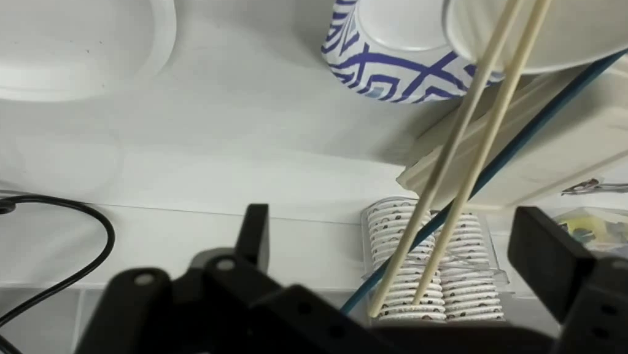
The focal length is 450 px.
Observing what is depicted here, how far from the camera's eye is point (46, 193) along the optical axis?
1.761 ft

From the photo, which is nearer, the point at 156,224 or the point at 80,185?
the point at 80,185

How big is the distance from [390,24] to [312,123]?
13.9cm

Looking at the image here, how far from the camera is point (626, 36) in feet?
0.561

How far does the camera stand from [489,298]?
63.3cm

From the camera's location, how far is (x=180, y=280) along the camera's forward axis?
4.58 inches

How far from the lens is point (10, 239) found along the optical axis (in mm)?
522

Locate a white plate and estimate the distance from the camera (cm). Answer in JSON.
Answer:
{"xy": [163, 19], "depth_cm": 27.2}

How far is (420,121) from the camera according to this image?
433 mm

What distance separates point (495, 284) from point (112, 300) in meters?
0.641

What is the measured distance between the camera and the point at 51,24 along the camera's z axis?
0.939 ft

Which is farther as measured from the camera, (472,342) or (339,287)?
(339,287)

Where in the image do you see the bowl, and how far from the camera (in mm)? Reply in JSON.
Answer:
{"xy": [375, 69], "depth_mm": 322}

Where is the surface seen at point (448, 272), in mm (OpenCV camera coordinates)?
(187, 133, 633)

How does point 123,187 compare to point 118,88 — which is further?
point 123,187

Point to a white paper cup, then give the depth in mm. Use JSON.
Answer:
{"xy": [614, 1], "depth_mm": 171}

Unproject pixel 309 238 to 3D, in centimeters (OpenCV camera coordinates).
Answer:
(-0.8, 9.4, 68.9)

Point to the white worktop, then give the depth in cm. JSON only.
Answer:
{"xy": [226, 106], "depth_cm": 38.8}

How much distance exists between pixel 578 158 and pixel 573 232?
42.4 centimetres

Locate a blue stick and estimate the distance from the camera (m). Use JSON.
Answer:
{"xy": [519, 141], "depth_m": 0.314}

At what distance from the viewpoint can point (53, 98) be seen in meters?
0.334

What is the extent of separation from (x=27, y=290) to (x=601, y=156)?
599 mm
